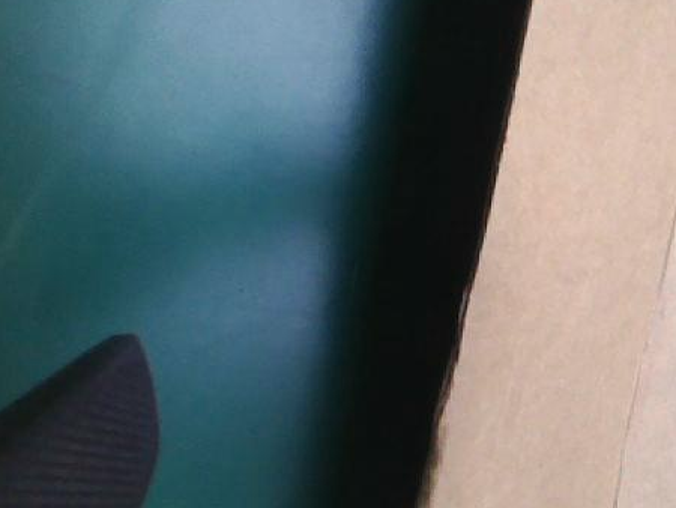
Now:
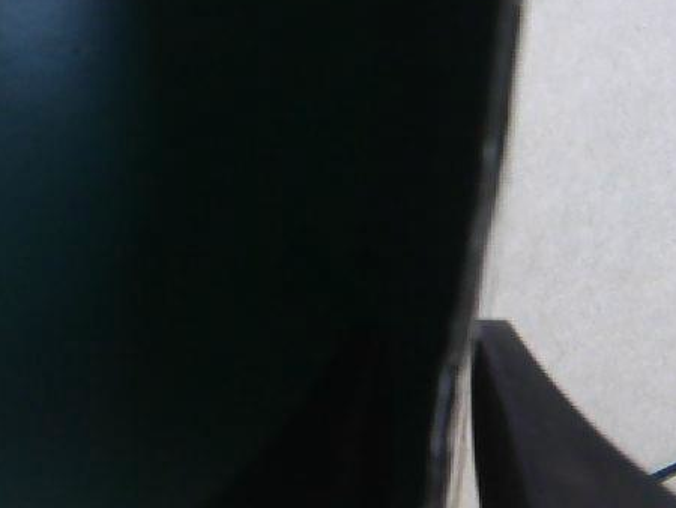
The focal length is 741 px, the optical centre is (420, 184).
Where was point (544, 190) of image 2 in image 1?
out of view
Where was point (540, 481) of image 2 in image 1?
on the gripper
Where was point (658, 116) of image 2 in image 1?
out of view
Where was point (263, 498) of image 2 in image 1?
on the gripper
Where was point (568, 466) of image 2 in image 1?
on the gripper
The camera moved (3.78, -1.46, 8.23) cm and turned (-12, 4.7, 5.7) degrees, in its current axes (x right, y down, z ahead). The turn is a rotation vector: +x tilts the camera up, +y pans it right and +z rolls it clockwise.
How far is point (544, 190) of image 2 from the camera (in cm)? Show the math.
In image 1: out of view, so can't triangulate
Depth by eye: about 17.6 cm
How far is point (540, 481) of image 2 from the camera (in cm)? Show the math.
In image 1: it moves with the camera, so can't triangulate
Depth by eye: about 7.3 cm
